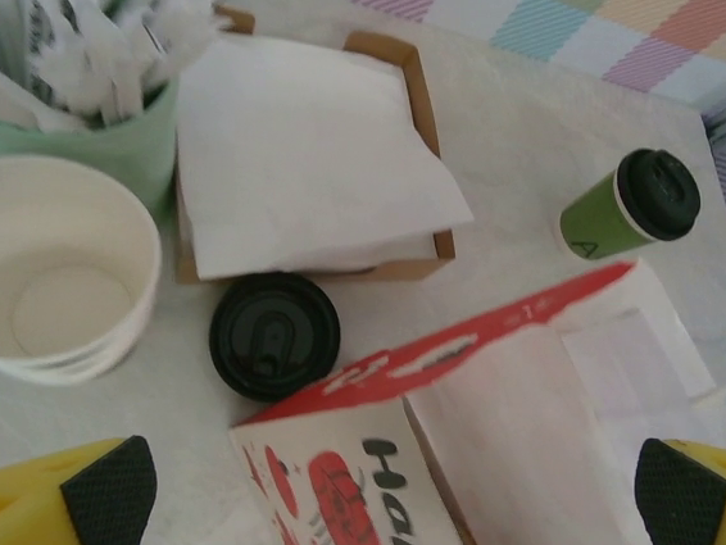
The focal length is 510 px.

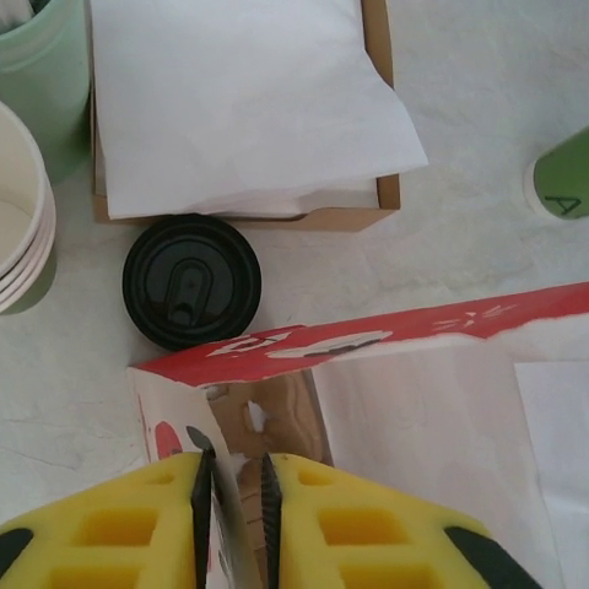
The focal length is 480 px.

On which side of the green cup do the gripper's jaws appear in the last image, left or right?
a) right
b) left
b
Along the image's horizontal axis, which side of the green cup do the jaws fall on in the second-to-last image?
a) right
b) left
b
